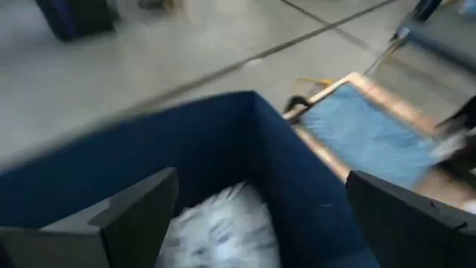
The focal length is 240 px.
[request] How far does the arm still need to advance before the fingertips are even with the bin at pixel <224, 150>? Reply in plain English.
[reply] The forward distance from the fingertips along the tool axis to the bin at pixel <224, 150> is 29.3 cm.
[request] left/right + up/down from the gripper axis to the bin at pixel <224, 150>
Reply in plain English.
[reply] The in-plane displacement from the gripper axis to the bin at pixel <224, 150> amounts to 3.9 cm left and 11.2 cm down.
